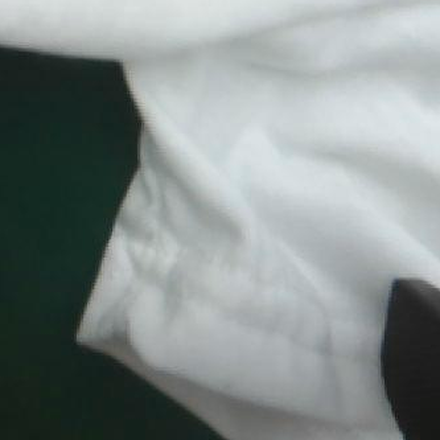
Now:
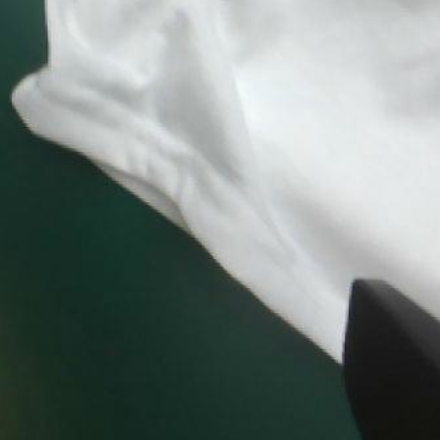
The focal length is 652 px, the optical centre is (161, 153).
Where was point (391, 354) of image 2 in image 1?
on the gripper
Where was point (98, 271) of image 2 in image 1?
out of view
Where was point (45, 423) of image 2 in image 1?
out of view
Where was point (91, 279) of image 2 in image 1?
out of view
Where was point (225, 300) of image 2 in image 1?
out of view
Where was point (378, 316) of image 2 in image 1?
on the gripper
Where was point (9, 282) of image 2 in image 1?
out of view
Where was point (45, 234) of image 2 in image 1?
out of view
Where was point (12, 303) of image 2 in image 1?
out of view
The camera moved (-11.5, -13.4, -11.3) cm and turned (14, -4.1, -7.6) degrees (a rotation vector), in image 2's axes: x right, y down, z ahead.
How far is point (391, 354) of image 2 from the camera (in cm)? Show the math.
Same point in image 1: it moves with the camera, so can't triangulate
Estimated depth ≈ 9.9 cm
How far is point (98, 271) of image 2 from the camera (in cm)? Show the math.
Same point in image 1: out of view, so can't triangulate
Estimated depth ≈ 21.7 cm
